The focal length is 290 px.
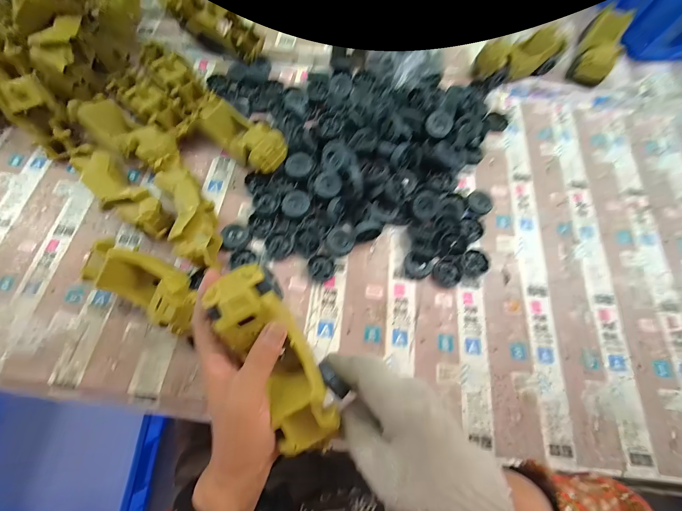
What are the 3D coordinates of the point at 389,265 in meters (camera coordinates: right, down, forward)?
(0.068, 0.014, 0.400)

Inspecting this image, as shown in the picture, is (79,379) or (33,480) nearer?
(79,379)

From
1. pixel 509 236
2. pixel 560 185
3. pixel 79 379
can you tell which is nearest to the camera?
pixel 79 379

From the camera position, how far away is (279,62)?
53.8cm

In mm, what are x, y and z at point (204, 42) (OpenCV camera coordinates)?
(-251, -393, 526)

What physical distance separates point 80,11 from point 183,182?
31.5 centimetres

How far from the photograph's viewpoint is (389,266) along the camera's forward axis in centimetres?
40.0

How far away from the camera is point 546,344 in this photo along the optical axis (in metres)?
0.373

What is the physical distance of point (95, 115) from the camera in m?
0.424

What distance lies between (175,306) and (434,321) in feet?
1.022

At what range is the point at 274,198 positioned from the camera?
40.4 cm

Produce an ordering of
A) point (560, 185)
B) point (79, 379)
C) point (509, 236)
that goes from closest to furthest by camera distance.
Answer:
point (79, 379)
point (509, 236)
point (560, 185)

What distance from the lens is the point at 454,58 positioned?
55.6 cm

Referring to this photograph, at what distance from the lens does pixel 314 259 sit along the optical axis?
38.7 cm

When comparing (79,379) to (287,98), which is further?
(287,98)

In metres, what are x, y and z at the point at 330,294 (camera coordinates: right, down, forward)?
(-0.014, 0.053, 0.381)

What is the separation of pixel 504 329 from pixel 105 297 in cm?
52.5

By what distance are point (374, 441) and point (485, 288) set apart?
26.5cm

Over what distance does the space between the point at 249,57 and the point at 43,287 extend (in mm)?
472

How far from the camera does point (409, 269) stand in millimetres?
394

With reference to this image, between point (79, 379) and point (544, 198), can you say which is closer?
point (79, 379)

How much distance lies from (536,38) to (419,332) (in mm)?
570

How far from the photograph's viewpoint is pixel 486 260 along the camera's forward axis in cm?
40.0
